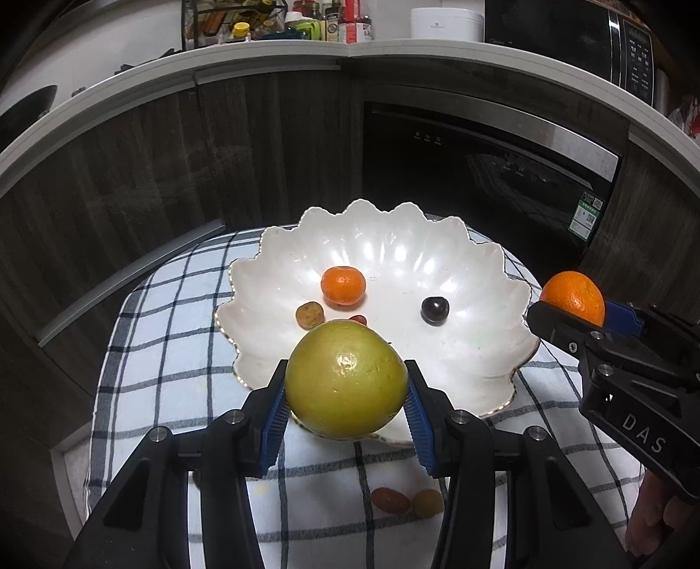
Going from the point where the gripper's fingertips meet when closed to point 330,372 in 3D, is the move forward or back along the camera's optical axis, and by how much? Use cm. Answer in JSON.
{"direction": "back", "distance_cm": 4.7}

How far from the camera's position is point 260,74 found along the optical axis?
15.49 inches

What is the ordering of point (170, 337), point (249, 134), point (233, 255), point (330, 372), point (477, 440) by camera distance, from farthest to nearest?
point (249, 134)
point (233, 255)
point (170, 337)
point (330, 372)
point (477, 440)

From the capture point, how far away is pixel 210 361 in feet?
0.795

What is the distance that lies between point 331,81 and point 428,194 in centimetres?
37.8

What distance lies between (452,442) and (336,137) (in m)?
0.733

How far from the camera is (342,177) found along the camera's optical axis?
723mm

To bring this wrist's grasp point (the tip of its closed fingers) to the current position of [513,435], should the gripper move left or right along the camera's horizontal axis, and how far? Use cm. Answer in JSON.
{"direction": "right", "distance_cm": 5.3}

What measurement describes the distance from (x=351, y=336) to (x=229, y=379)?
190 millimetres

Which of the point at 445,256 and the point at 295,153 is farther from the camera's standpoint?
the point at 295,153

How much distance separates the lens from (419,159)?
0.548 m

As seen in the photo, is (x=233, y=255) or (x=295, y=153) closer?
(x=233, y=255)

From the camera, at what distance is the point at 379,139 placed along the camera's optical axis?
596mm

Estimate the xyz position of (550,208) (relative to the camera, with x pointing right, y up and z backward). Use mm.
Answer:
(376, 166, -369)

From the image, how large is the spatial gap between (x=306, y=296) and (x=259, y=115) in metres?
0.448

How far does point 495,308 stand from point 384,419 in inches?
8.37

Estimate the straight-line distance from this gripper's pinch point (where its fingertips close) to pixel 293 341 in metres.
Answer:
0.134

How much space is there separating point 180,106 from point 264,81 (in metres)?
0.188

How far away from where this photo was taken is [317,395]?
3.25 inches

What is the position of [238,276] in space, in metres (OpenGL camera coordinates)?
(-0.103, 0.021, -0.243)

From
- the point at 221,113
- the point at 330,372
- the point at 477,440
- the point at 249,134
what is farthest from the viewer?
the point at 249,134

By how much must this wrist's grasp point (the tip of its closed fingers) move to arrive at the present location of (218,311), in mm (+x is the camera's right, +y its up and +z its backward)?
(-103, 24, -70)

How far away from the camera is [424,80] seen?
1.348 feet

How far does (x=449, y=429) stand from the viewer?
0.229 feet

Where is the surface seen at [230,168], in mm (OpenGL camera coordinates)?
(-251, 283, -497)

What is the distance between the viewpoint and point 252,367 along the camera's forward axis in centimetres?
18.5

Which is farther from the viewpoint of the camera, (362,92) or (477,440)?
(362,92)
